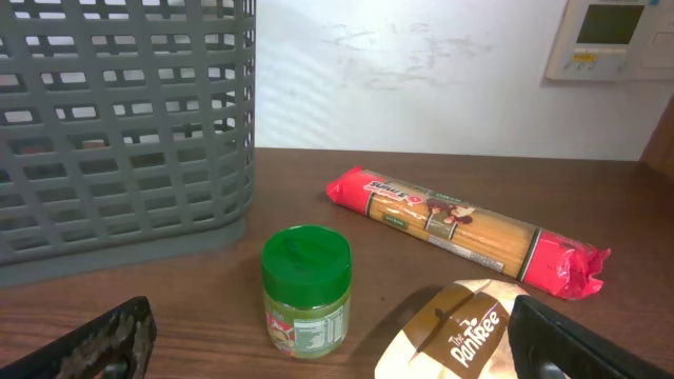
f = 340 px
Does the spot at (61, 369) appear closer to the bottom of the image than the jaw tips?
Yes.
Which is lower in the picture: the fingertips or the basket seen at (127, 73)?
The fingertips are lower in the picture.
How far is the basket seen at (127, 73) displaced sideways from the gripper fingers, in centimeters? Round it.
Roughly 16 cm to the left.
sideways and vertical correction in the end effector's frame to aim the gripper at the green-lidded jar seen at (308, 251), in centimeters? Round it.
Go 2 cm to the left and 7 cm down.
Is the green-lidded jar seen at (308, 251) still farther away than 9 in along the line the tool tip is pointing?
no
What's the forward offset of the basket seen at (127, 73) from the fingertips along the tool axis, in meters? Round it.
I'd say 0.19 m.
